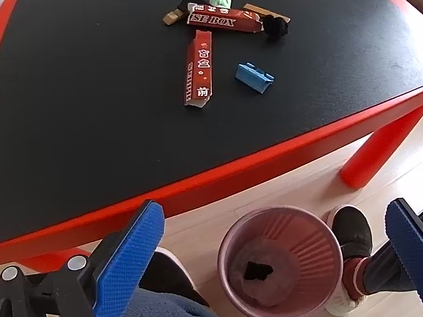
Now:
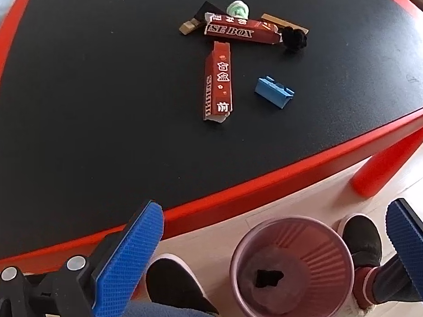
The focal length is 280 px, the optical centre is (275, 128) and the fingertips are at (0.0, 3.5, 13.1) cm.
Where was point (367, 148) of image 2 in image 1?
[349, 132]
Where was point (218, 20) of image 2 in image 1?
[200, 10]
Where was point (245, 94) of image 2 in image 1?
[225, 80]
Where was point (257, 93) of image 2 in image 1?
[237, 79]
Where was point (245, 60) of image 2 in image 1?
[227, 48]
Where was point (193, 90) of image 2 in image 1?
[176, 77]
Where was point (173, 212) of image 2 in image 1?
[154, 194]
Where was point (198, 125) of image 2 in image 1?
[180, 111]
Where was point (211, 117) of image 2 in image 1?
[191, 102]
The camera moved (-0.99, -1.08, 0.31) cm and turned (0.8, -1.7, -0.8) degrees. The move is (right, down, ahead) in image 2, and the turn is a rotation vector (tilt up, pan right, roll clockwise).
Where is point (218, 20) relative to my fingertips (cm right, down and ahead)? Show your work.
In image 1: (200, 10)
Lens distortion: too large to triangulate
Estimated depth ≈ 28.3 cm
Right of the camera ≈ -6.2 cm
Down from the camera ≈ -11.7 cm
From the fingertips = (right, down, depth) − fingertips = (-6.2, -11.7, 28.3) − (0.0, 3.5, 13.1) = (-6.2, -15.2, 15.2) cm
Would closing now pinch that exact spot? no
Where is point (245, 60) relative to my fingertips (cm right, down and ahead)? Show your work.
In image 1: (227, 48)
Lens distortion: small
Corrected for the turn = (227, 48) rotated by (-0.8, 1.7, 0.8) degrees = (237, 52)
Disparity in x = 237 − 245 = -8 px, too small to triangulate
Estimated depth ≈ 28.7 cm
Right of the camera = (x − centre x) × depth / focal length = (245 − 275) × 28.7 / 280 = -3.1 cm
Down from the camera = (y − centre y) × depth / focal length = (60 − 128) × 28.7 / 280 = -7.0 cm
From the fingertips = (right, down, depth) − fingertips = (-3.1, -7.0, 28.7) − (0.0, 3.5, 13.1) = (-3.1, -10.5, 15.6) cm
Would closing now pinch that exact spot? no
